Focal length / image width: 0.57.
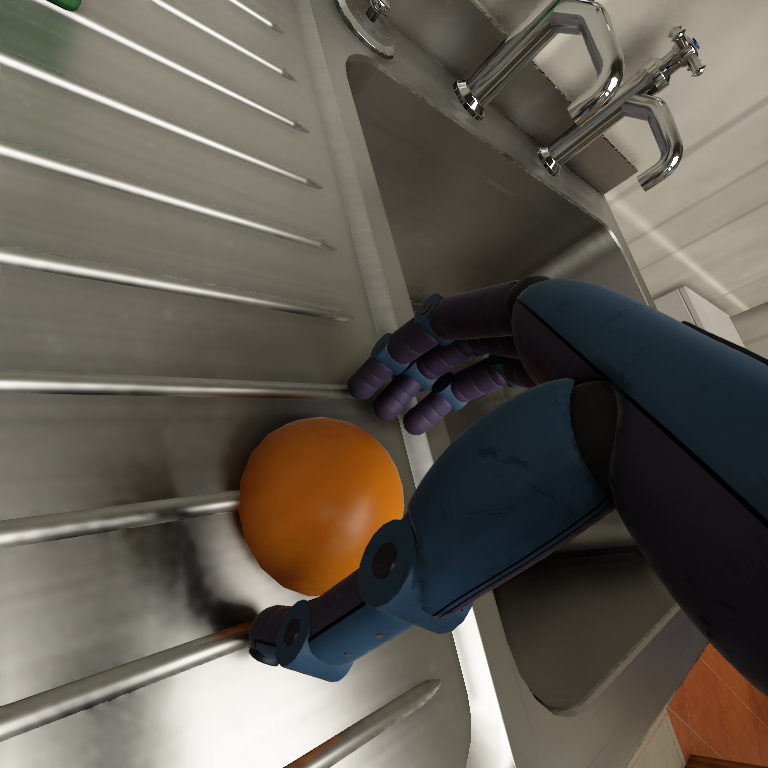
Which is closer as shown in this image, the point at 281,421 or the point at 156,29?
the point at 281,421

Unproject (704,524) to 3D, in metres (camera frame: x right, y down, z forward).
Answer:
(0.043, 0.019, 0.061)

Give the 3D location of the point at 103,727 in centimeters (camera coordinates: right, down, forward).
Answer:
(-7.5, 9.2, 12.1)

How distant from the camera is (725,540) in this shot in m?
0.058

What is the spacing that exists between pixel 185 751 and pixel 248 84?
316mm

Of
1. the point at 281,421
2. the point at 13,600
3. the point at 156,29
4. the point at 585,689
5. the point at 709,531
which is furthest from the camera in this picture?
the point at 585,689

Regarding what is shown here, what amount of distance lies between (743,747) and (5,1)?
3.549 metres

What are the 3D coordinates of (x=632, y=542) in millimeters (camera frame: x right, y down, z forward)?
(368, 235, 667)

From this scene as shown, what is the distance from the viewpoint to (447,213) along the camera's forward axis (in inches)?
23.22

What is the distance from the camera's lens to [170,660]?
13.4 cm

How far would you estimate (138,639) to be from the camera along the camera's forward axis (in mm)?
133

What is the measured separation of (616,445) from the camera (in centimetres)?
7.6

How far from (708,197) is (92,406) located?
1.133 metres

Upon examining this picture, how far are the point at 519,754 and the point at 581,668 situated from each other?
0.358 ft

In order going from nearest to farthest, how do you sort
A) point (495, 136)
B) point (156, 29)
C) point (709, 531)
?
1. point (709, 531)
2. point (156, 29)
3. point (495, 136)

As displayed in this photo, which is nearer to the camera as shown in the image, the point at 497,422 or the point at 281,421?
the point at 497,422

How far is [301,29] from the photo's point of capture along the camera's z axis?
0.332m

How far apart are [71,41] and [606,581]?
599 millimetres

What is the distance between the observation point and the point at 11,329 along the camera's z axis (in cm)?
14.2

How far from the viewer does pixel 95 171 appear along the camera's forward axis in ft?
0.584

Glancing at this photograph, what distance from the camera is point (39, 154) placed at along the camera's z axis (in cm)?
16.6

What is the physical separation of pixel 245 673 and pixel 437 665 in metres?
0.090

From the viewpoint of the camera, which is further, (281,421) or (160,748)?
(281,421)
